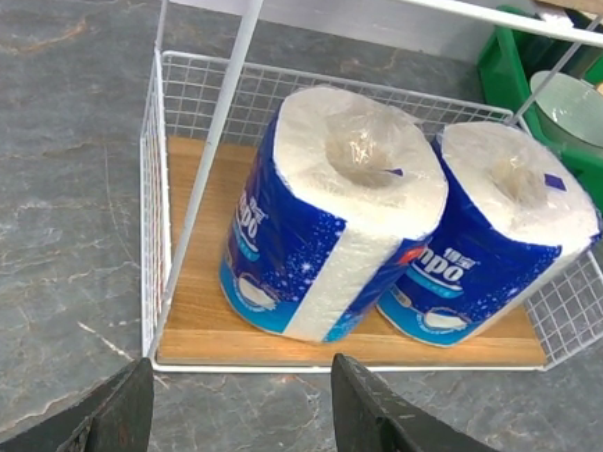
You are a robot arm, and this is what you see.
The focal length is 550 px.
<question>Camera's view: is leftward or rightward the way to push the bottom tier so it ends up touching the blue-white paper towel roll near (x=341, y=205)?</question>
<answer>rightward</answer>
<question>If the camera image were flipped horizontally, on which side of the bottom tier would the blue-white paper towel roll appear, right or left?</question>
<answer>left</answer>
